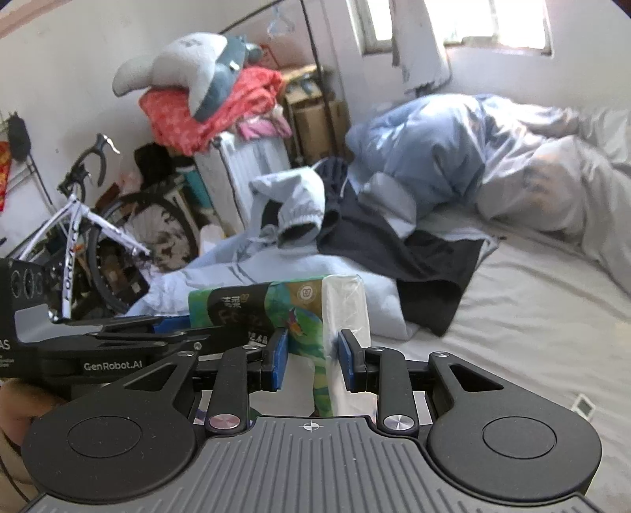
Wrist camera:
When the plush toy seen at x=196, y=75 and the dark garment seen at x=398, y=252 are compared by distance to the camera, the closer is the dark garment.
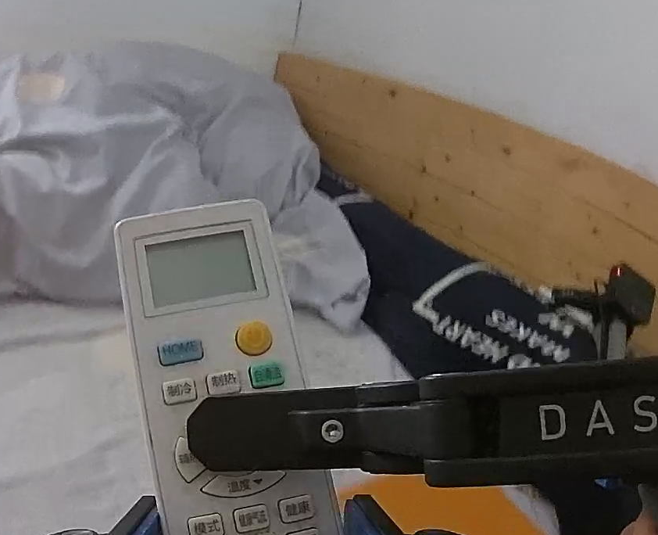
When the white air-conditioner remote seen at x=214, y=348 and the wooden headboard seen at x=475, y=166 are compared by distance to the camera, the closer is the white air-conditioner remote.
